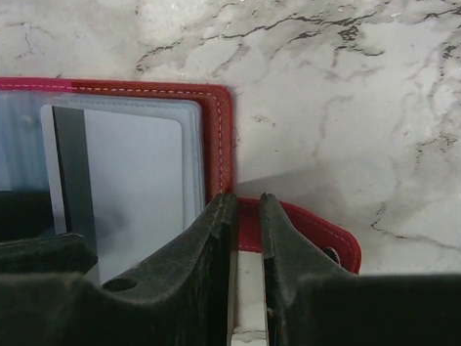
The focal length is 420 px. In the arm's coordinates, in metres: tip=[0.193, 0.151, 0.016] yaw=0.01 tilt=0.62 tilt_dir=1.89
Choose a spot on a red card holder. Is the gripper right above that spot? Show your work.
Red card holder: pixel (327, 235)
Spot straight below the gripper: (251, 197)
Error right in the image: about 0.028 m
Error up in the image: about -0.011 m
Image right, in the arm's axes = (cos(yaw), sin(yaw)) = (cos(0.01), sin(0.01)) = (1.000, 0.010)
Image up, in the arm's axes = (-sin(yaw), cos(yaw)) = (-0.010, 1.000)
Move = error right * image right + error up * image up = 0.028 * (1.000, 0.010) + (-0.011) * (-0.010, 1.000) = (0.028, -0.011) m
Goal = tip + move = (0.193, 0.151) + (0.028, -0.011) = (0.221, 0.140) m
Length of the move = sqrt(0.028^2 + (-0.011)^2) = 0.030 m
Lined up (within 0.02 m)? 0.030 >= 0.02, so no
